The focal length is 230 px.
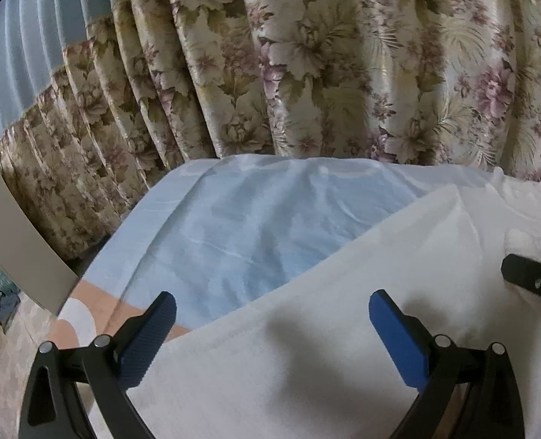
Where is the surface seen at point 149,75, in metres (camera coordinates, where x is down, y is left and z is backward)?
(-0.329, 0.275, -0.408)

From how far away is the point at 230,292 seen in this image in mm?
167

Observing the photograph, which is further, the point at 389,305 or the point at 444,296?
the point at 444,296

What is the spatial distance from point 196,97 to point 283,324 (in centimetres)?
50.3

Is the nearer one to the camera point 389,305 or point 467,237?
point 389,305

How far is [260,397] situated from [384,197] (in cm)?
20.2

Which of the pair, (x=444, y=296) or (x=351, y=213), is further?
(x=351, y=213)

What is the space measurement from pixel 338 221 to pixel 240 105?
1.333 feet

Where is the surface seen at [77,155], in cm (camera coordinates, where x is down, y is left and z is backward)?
(-29.1, 86.7, -75.7)

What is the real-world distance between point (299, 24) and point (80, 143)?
84.8 cm

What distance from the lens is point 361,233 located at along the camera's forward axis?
0.614ft

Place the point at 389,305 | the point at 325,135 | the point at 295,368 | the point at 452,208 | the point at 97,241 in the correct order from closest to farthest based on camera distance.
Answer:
1. the point at 389,305
2. the point at 295,368
3. the point at 452,208
4. the point at 325,135
5. the point at 97,241

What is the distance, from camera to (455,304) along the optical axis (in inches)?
4.76

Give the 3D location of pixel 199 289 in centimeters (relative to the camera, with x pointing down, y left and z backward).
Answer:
(5.5, 5.6, -17.3)

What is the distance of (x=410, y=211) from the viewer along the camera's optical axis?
18.3 cm

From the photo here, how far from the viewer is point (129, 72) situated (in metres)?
0.383

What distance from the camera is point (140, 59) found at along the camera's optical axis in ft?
1.226

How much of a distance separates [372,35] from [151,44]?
1.440 feet

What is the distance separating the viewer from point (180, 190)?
0.897 ft

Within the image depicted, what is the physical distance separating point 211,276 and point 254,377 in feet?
0.289

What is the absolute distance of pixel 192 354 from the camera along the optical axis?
13.2 centimetres

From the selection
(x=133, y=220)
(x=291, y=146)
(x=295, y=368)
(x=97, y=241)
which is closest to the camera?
(x=295, y=368)

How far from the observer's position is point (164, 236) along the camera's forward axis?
0.724 ft
